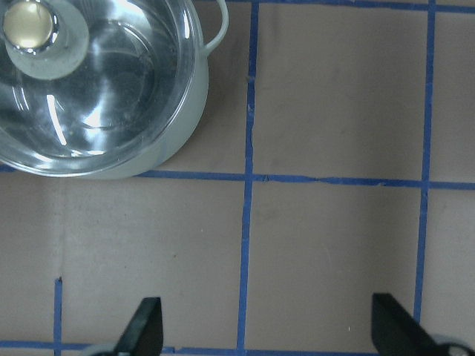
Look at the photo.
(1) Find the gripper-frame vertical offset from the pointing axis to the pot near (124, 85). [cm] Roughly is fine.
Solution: up by 14 centimetres
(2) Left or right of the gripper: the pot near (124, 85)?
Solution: left
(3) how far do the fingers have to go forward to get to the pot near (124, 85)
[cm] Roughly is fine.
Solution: 25 centimetres
